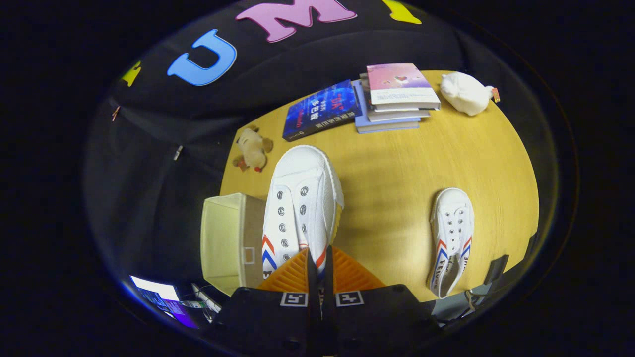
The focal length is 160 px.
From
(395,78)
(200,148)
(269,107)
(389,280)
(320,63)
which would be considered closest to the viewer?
(389,280)

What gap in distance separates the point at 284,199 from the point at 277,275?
0.08 metres

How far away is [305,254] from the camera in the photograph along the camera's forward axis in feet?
0.41

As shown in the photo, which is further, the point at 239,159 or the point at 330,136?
the point at 239,159

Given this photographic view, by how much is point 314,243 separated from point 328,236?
0.01 m

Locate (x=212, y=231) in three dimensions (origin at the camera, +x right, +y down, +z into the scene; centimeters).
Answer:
(-31.8, 15.3, 37.3)

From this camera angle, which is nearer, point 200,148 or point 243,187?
point 243,187

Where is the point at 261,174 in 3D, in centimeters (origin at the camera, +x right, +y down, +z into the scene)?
(-21.8, -4.4, 54.9)

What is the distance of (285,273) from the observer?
0.309 feet

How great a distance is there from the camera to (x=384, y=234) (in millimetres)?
306

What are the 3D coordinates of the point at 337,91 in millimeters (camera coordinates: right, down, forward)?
(46, -337, 431)

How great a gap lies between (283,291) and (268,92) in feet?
2.71

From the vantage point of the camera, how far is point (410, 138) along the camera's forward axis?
13.55 inches

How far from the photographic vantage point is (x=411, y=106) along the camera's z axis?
289mm

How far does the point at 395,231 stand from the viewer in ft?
0.97

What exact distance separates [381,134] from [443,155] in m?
0.17

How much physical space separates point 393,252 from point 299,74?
2.514ft

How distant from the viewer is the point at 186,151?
0.82 meters

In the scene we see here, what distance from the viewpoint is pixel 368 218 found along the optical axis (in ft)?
1.09

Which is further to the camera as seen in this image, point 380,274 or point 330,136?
point 330,136

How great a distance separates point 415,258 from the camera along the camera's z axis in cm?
25.6

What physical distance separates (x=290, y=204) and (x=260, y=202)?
209 mm

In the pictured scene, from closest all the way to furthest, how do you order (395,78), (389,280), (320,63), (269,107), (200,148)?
1. (389,280)
2. (395,78)
3. (320,63)
4. (269,107)
5. (200,148)
